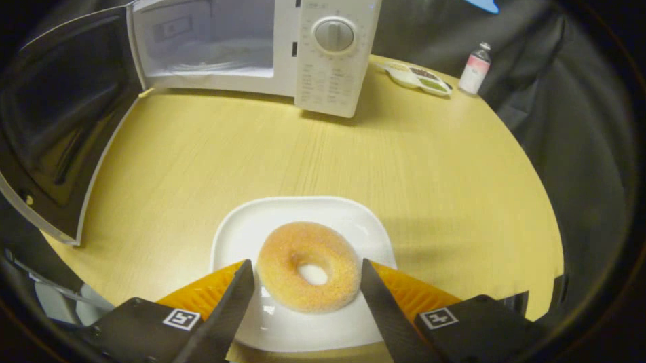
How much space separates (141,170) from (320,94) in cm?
24.2

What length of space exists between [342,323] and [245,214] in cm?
12.9

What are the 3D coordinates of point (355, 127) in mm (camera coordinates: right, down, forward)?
(44, -82, 281)

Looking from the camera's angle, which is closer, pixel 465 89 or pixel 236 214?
pixel 236 214

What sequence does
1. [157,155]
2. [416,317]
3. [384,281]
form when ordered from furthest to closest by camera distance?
[157,155], [384,281], [416,317]

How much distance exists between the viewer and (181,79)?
261mm

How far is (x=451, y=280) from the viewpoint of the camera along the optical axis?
6.25 inches

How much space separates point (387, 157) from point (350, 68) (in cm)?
12.5

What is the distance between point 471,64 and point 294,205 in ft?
1.992

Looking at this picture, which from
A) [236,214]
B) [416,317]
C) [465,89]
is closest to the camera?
[416,317]

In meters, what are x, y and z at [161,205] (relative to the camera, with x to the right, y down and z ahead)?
(-0.157, 0.028, 0.168)

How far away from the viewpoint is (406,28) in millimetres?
467

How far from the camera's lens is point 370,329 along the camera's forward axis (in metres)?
0.123

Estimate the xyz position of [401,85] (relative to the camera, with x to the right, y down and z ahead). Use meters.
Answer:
(0.174, -0.234, 0.406)

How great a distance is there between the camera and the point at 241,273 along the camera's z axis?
4.69 inches

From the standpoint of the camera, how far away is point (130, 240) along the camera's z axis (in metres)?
0.137

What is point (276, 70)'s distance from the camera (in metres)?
0.251

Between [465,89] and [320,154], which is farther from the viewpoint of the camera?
[465,89]

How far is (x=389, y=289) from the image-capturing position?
0.105 metres

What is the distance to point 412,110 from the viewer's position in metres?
0.339

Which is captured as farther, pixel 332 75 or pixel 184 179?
pixel 332 75

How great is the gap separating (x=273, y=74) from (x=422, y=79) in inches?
14.87

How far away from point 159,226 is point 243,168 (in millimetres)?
110
